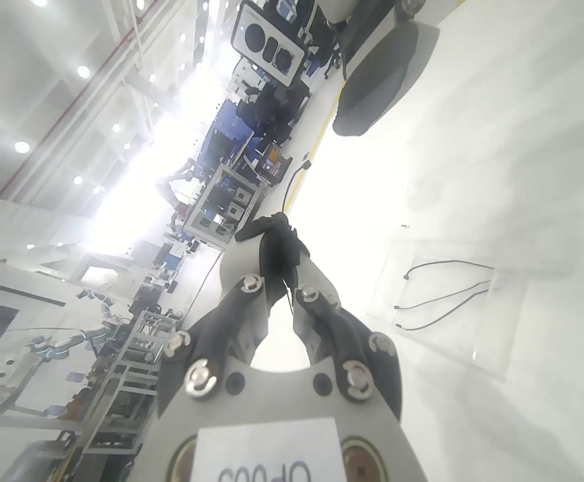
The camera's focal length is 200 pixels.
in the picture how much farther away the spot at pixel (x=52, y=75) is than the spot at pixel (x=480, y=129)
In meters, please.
3.60 meters
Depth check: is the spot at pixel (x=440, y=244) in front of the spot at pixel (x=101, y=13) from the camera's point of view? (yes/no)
yes
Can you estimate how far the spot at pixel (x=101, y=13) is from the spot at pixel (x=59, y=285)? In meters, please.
5.61 meters
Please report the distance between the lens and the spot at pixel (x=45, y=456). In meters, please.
2.62 meters
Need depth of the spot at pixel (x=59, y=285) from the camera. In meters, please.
4.41 meters
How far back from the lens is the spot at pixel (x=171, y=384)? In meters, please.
0.06 meters
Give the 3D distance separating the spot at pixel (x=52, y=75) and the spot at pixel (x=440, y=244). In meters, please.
6.57 meters
